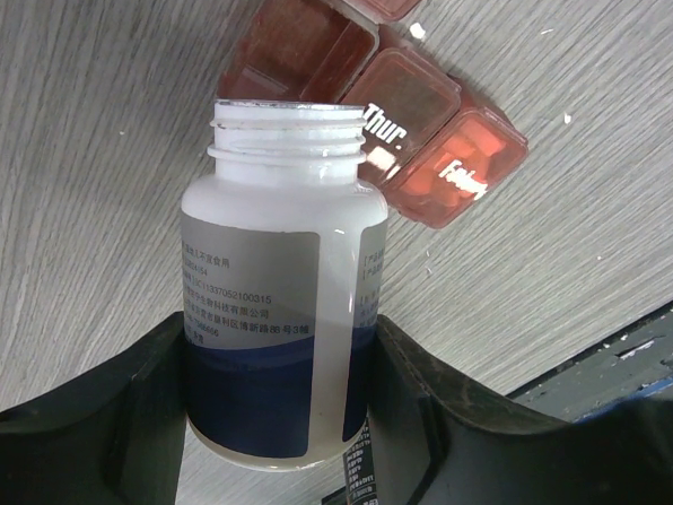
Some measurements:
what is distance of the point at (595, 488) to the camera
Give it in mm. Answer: The depth is 39 millimetres.
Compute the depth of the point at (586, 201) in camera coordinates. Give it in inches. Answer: Around 7.8 inches.
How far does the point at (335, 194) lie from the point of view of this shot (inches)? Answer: The camera is 4.0 inches from the point at (335, 194).
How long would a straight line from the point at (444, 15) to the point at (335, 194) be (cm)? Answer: Close to 7.3 centimetres.
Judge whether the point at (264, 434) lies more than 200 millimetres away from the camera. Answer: no
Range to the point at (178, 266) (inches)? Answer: It's about 7.8 inches away.
